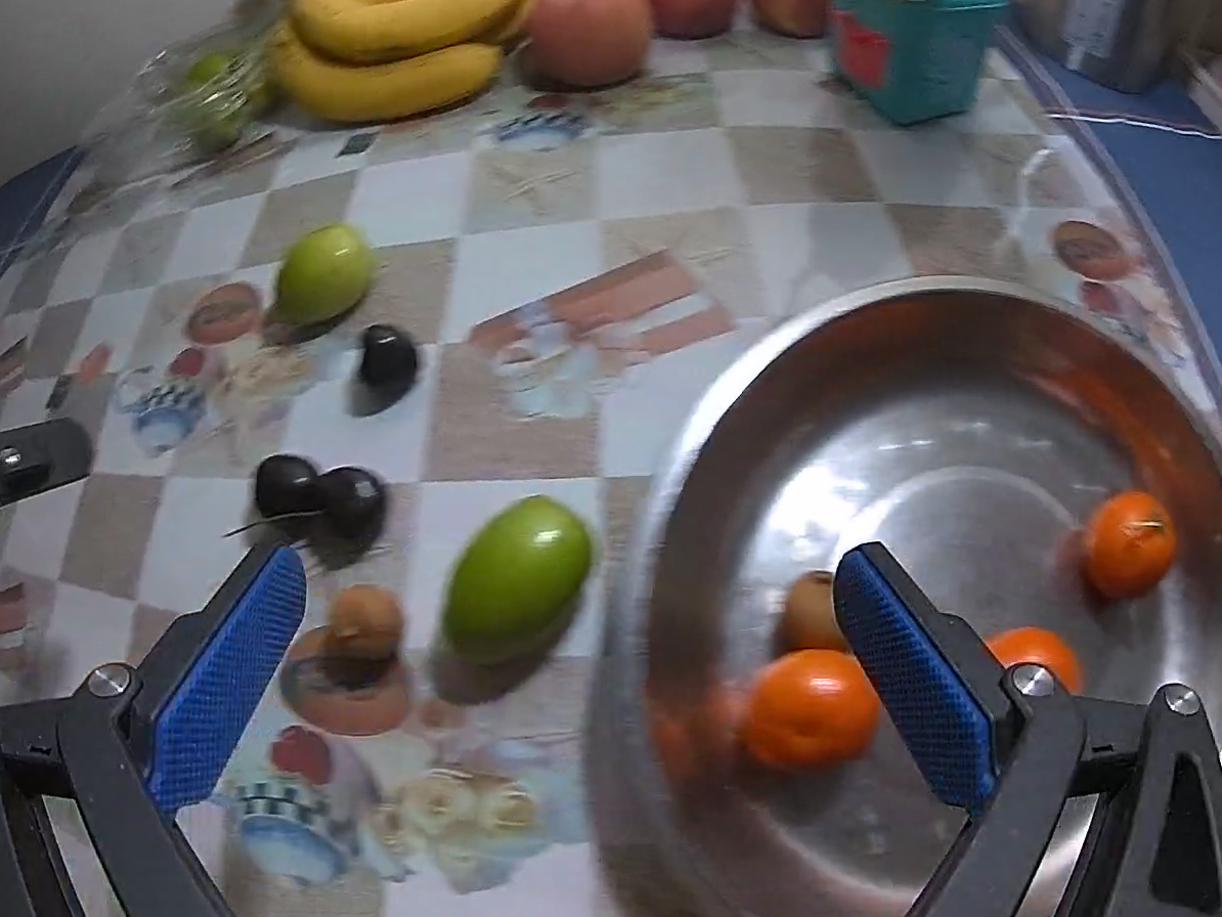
Poking the small brown fruit at 810,611 so it drifts away from the single plum: right or left side, as the camera sees it?
Answer:
Left
Of the small brown fruit at 810,611 or the single plum, which one would someone be wrong to call the one on the right in this photo?
Answer:
The single plum
If you crop this photo a little at a time from the bottom edge, which of the single plum or the small brown fruit at 810,611 gets cut off first?
Answer:
The small brown fruit
If an ultrasonic sensor beside the lens pinged both, which echo would return first: the small brown fruit at 810,611 or the single plum?
Answer:
The small brown fruit
